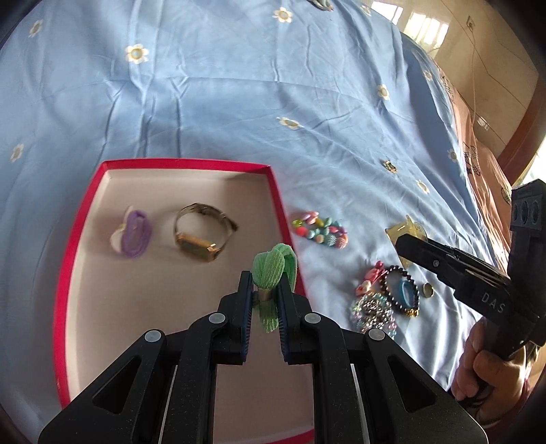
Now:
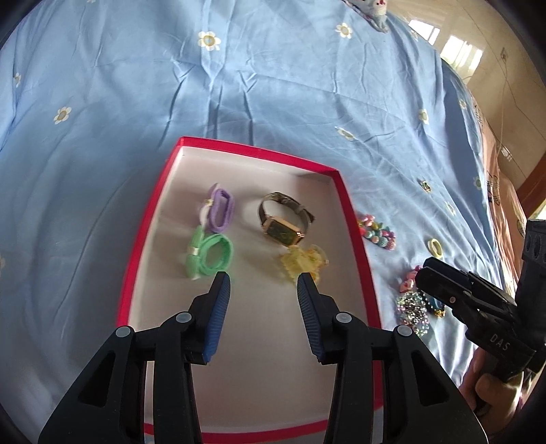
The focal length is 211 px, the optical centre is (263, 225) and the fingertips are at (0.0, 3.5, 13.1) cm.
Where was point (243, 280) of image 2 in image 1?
[161, 304]
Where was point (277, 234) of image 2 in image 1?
[192, 251]
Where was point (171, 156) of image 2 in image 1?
[93, 184]
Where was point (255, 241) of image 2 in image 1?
[172, 261]
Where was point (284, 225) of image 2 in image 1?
[192, 241]
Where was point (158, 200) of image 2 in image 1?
[82, 231]
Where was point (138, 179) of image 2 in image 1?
[71, 211]
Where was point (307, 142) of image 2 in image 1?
[238, 140]
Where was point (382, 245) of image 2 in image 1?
[329, 244]
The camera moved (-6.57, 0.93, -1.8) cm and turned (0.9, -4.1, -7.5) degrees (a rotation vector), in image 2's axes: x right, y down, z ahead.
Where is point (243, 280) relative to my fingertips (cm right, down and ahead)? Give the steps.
Same point in image 1: (161, 304)
Lens distortion: too large to triangulate
Depth by eye ≈ 17.5 cm
Right of the camera = (x − centre x) × depth ÷ focal length = (243 − 263) × 17.5 ÷ 211 = -1.7 cm
Down from the camera = (y − centre y) × depth ÷ focal length = (280 − 225) × 17.5 ÷ 211 = 4.6 cm
From the fingertips = (right, down, depth) − fingertips = (-1.7, 4.6, 17.5) − (0.0, 3.5, 13.1) = (-1.7, 1.1, 4.4) cm
Between the fingers? no
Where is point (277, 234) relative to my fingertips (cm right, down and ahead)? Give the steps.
Same point in image 1: (192, 251)
Lens distortion: small
Corrected for the turn = (192, 251) rotated by (-0.9, 4.1, 7.5) degrees = (205, 245)
Shift in x = 205 − 277 = -72 px
Pixels from centre = 205 − 263 = -58 px
Depth = (focal length × move right − pixels from centre × move ahead) ÷ shift = (211 × (-6.57) − (-58) × (-1.8)) ÷ (-72) = (-1386.27 − 104.4) ÷ (-72) = -1490.67 ÷ (-72) = 20.7 cm
Right of the camera = (x − centre x) × depth ÷ focal length = (277 − 263) × 20.7 ÷ 211 = 1.4 cm
Down from the camera = (y − centre y) × depth ÷ focal length = (234 − 225) × 20.7 ÷ 211 = 0.9 cm
From the fingertips = (right, down, depth) − fingertips = (1.4, 0.9, 20.7) − (0.0, 3.5, 13.1) = (1.4, -2.6, 7.6) cm
Between the fingers? no
